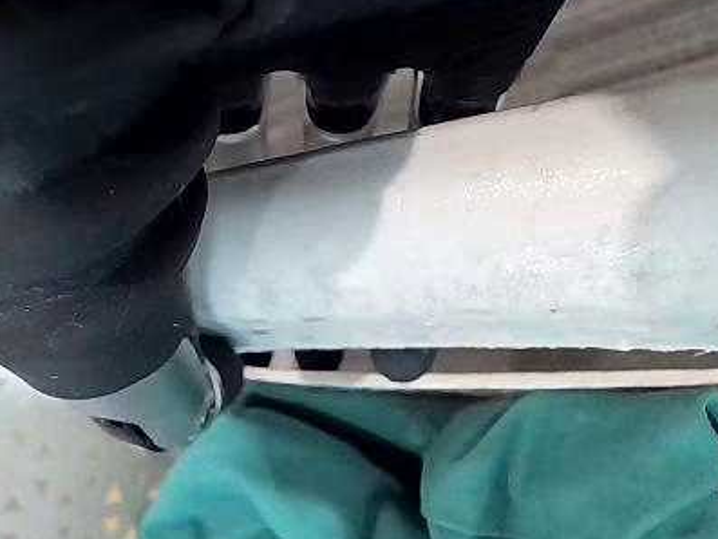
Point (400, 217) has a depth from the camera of 0.07 metres.
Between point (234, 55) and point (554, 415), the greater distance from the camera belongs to point (554, 415).
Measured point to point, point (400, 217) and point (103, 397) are 0.04 metres apart.
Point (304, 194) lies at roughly 0.08 metres from the camera.
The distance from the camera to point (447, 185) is 0.07 metres.
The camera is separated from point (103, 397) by 0.07 metres.
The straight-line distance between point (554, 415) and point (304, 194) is 0.09 metres.
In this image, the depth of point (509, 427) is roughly 0.13 metres.
